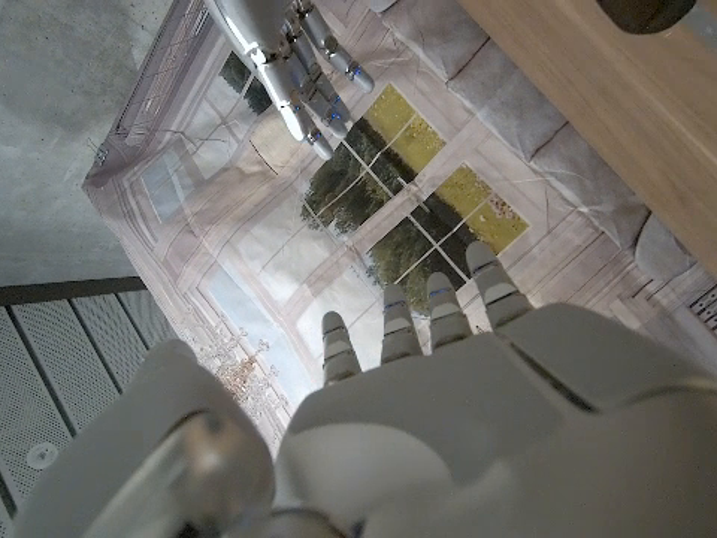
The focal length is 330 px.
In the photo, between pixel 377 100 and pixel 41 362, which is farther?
pixel 41 362

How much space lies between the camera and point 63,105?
88.2 cm

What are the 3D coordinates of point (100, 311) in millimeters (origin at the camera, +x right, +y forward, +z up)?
(-1118, 1411, -171)

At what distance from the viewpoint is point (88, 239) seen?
1274 mm

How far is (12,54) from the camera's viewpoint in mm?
744

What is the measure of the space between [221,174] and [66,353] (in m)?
1.041

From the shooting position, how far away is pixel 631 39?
33.6 centimetres

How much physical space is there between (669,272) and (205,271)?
0.810 metres

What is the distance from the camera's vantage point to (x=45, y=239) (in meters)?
1.144

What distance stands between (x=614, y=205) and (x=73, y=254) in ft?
5.534

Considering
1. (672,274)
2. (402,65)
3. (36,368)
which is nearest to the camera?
(672,274)

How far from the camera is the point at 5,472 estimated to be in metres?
0.912

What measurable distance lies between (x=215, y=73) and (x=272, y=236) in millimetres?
416

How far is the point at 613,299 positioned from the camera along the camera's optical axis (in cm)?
49.8

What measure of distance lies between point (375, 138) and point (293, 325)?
1.171 ft

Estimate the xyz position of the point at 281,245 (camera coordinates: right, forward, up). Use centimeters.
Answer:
(-14.8, 63.3, 4.0)

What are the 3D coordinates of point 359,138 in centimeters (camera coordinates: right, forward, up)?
(0.1, 63.3, 22.6)

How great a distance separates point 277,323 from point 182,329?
27.5 cm

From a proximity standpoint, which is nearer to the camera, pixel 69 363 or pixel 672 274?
pixel 672 274

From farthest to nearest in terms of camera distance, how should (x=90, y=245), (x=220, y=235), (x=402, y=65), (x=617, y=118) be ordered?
(x=90, y=245) → (x=220, y=235) → (x=402, y=65) → (x=617, y=118)

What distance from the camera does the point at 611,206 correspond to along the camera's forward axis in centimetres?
51.2

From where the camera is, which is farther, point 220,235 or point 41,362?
point 41,362

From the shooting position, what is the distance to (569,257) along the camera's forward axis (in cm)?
51.2
